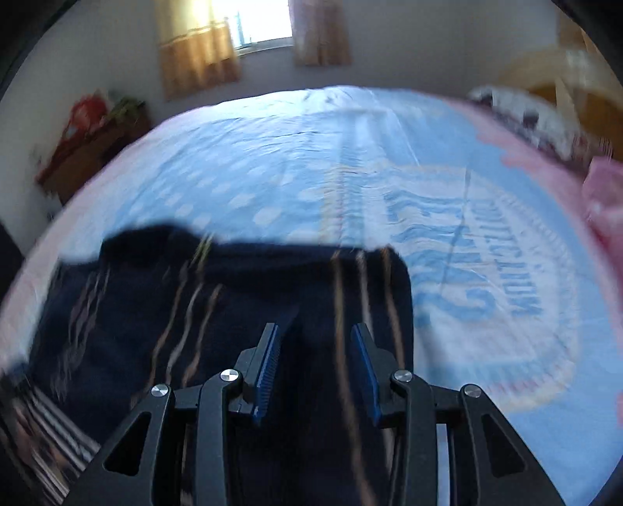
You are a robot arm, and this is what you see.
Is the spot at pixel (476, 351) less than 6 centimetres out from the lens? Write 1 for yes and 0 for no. 0
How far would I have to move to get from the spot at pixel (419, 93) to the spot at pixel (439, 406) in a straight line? Close to 105.4 centimetres.
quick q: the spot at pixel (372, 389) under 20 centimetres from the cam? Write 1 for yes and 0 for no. 1
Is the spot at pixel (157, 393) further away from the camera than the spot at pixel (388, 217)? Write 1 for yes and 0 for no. 0
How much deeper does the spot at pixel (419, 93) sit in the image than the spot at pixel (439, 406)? 63.5 centimetres more distance.
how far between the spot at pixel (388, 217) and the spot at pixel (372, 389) Approximately 18.3 centimetres.
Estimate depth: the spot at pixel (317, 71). Maybe 131.2 centimetres.
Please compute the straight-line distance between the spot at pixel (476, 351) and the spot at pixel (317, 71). ~191.0 centimetres
